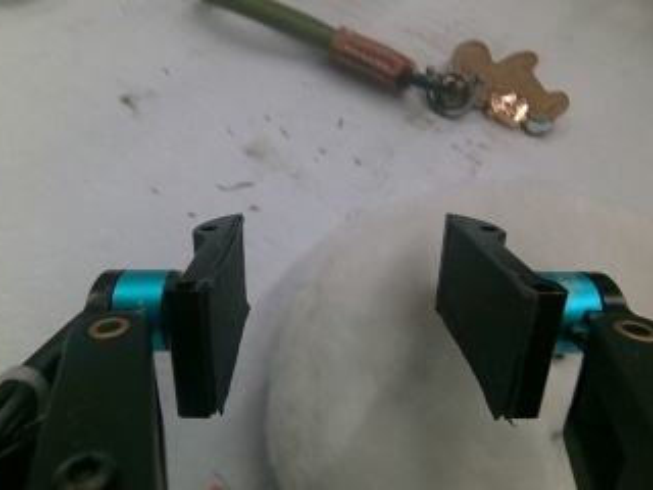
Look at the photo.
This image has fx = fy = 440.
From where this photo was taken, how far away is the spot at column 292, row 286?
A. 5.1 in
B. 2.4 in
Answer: A
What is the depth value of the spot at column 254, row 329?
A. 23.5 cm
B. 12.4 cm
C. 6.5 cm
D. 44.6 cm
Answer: B
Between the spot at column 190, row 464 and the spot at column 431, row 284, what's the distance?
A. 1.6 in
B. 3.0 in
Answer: B
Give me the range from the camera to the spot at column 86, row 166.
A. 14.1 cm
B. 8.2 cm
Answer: A
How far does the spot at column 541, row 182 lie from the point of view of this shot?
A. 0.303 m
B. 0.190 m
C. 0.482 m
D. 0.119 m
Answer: B
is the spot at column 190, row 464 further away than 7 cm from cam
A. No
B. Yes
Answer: B
